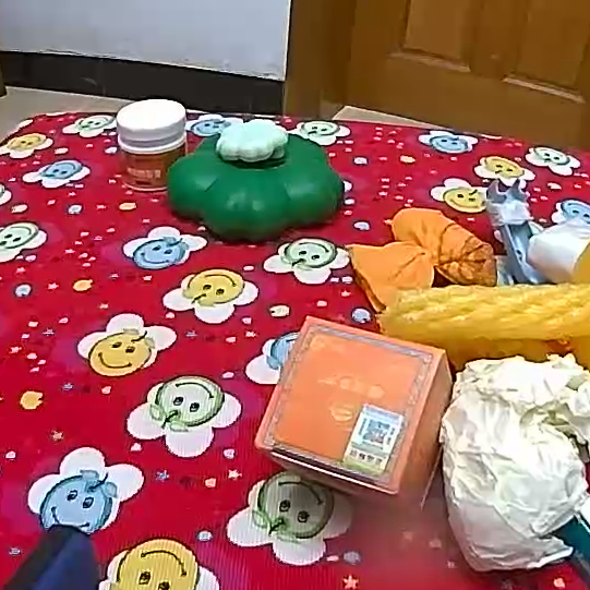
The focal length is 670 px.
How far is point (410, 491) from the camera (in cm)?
18.9
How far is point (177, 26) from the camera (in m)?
1.63
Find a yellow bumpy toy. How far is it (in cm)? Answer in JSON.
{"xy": [588, 308], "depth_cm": 21.0}
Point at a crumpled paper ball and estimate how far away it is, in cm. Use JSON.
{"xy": [512, 459], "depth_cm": 18.5}
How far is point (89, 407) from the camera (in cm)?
24.1
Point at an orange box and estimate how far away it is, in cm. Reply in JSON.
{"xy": [353, 405], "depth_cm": 18.7}
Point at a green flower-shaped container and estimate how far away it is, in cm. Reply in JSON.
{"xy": [255, 185], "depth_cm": 33.3}
